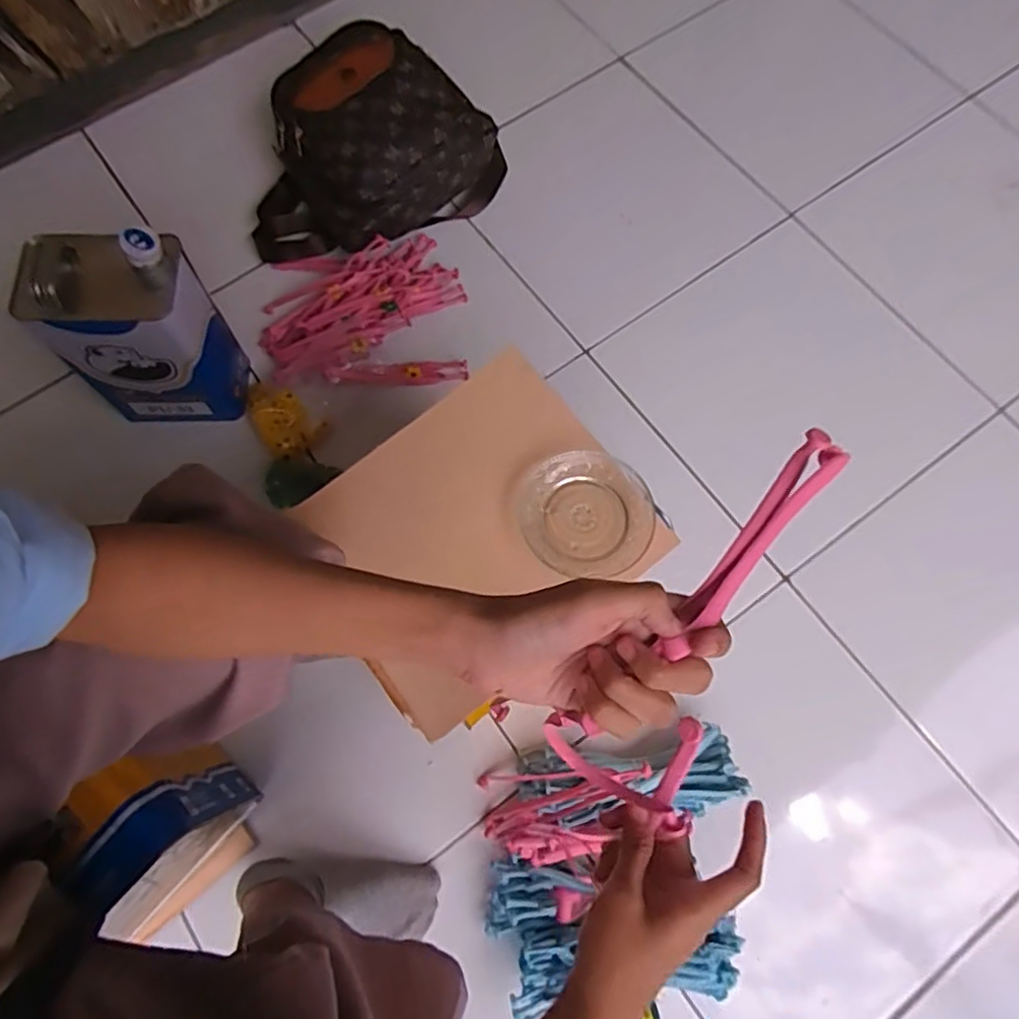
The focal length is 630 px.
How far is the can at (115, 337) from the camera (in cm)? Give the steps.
Edge pixels: (37, 235), (239, 419)
Physical size ~ 32.4 cm
Size in the image = sqrt((239 - 37)**2 + (419 - 235)**2) = 273 px
Distance from the camera = focal length * physical size / size in the image = 630 * 32.4 / 273 = 74.8 cm
